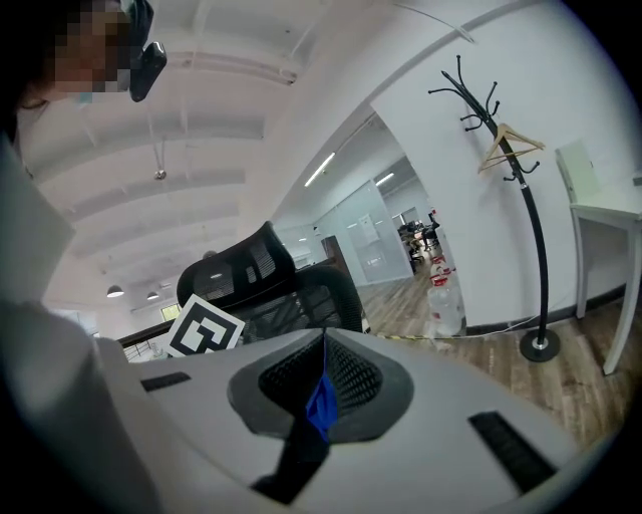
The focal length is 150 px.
What's the distance from my viewpoint to the spot at [346, 217]?
A. 7.27 metres
B. 2.12 metres
C. 1.14 metres
D. 3.92 metres
-> D.
Taking 0.6 metres as the threshold, is the spot at [439, 324] beyond it from the camera?
A. Yes
B. No
-> A.
Would you say the spot at [374, 262] is behind the spot at [335, 226], depth-wise, from the camera's view?
A. Yes
B. No
-> B.
the camera and the spot at [241, 137] less than 4 metres apart?
A. No
B. Yes
-> B.
which is deeper the spot at [410, 321] or the spot at [372, 260]
A. the spot at [372, 260]
B. the spot at [410, 321]
-> A.
